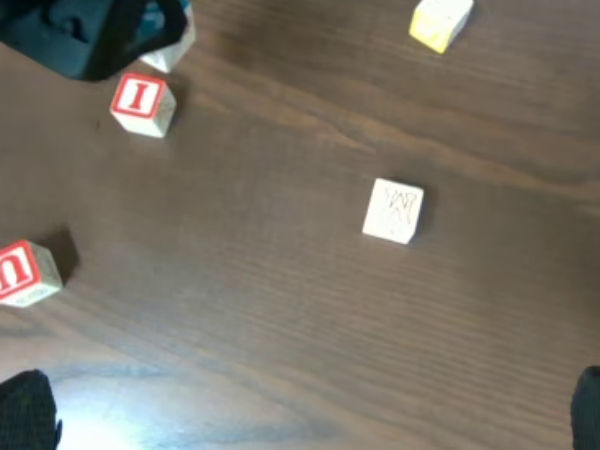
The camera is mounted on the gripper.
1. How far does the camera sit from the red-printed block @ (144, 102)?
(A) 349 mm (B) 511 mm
A
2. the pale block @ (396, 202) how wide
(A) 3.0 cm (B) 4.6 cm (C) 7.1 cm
A
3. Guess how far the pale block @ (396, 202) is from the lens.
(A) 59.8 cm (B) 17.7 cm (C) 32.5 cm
C
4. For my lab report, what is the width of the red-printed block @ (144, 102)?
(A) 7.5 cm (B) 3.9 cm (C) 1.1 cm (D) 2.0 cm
B
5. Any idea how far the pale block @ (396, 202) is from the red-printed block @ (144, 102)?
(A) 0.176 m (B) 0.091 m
A
